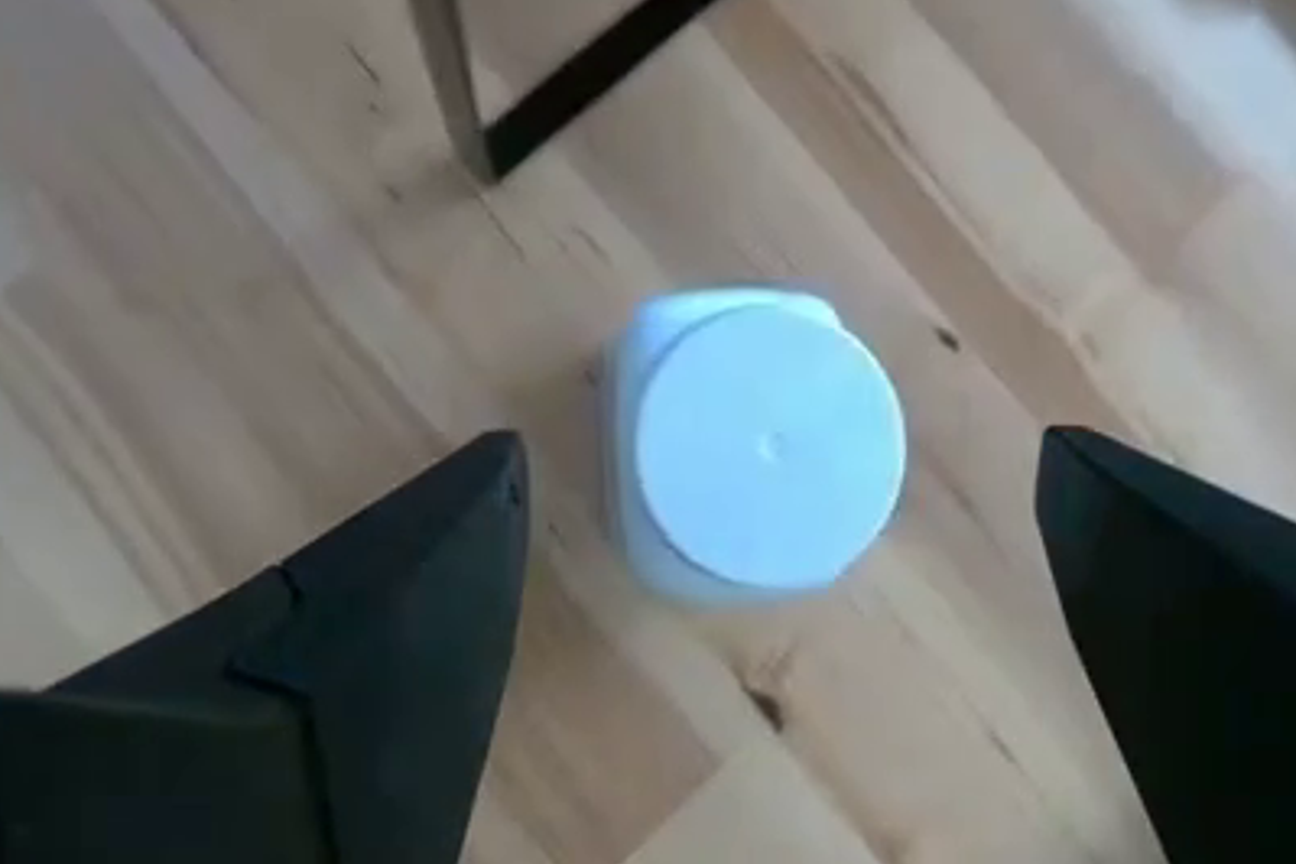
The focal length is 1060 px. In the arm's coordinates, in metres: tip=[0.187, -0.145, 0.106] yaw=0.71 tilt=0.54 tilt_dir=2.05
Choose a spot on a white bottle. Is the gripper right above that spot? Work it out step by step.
White bottle: at (755, 414)
Going straight down, the gripper lands at: (747, 469)
Error right in the picture ≈ 0.001 m
Error up in the picture ≈ 0.007 m
Picture right, in the arm's axes = (cos(yaw), sin(yaw)) = (cos(0.71), sin(0.71)) = (0.758, 0.652)
Picture up, in the arm's axes = (-sin(yaw), cos(yaw)) = (-0.652, 0.758)
Move = error right * picture right + error up * picture up = 0.001 * (0.758, 0.652) + 0.007 * (-0.652, 0.758) = (-0.004, 0.006) m
New position = tip + move = (0.187, -0.145) + (-0.004, 0.006) = (0.183, -0.139) m
Length of the move = sqrt((-0.004)^2 + 0.006^2) = 0.007 m
Lined up (within 0.02 m)? 0.007 < 0.02, so yes
